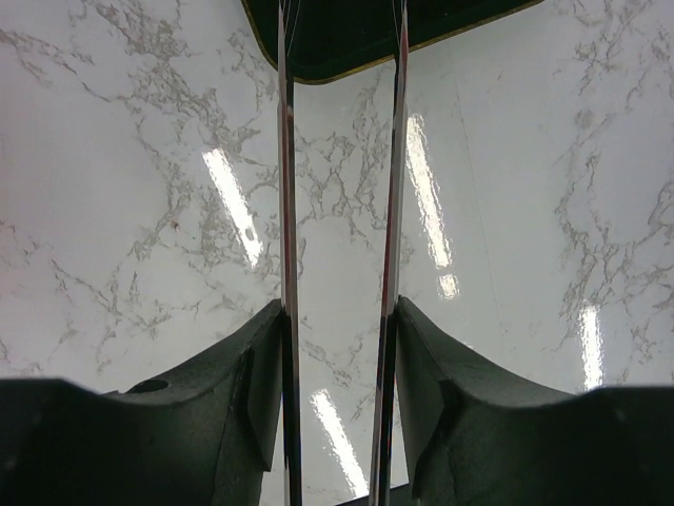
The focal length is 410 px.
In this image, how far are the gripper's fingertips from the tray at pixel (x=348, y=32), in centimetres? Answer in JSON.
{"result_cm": 17.3}
